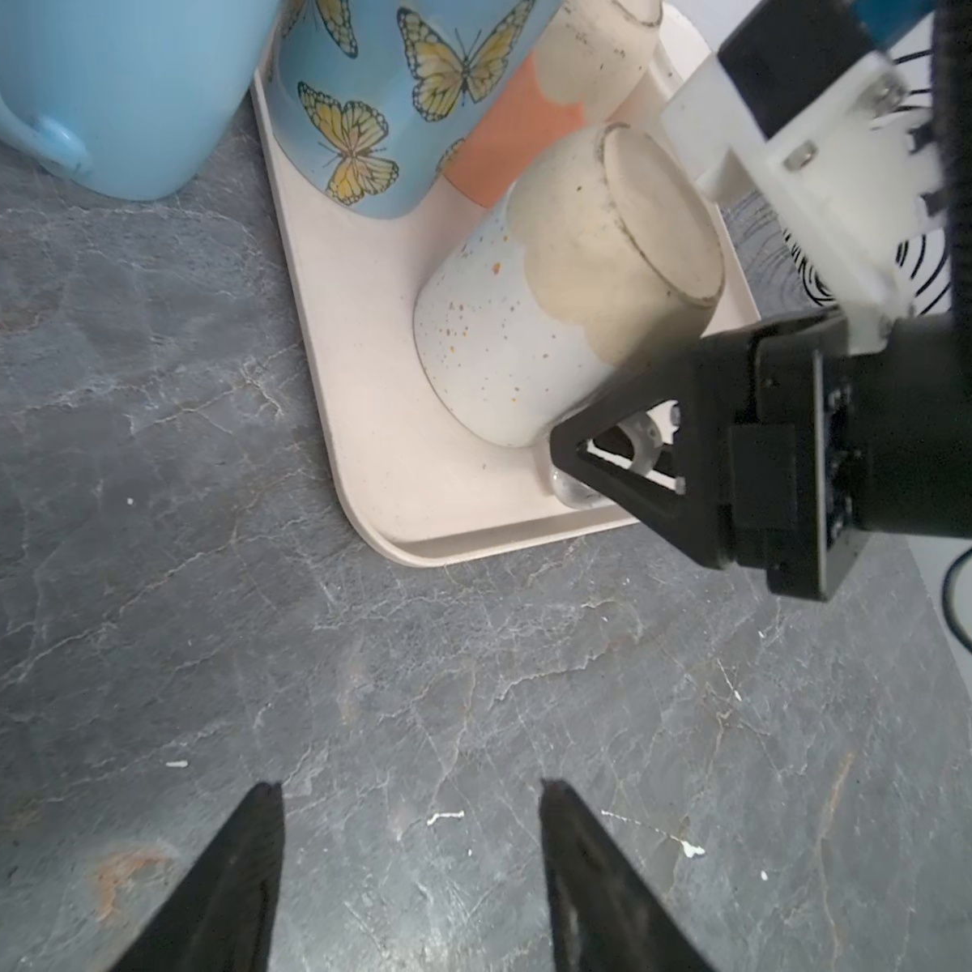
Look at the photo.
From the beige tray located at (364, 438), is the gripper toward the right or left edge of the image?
Right.
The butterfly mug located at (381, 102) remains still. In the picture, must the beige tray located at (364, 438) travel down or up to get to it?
Up.
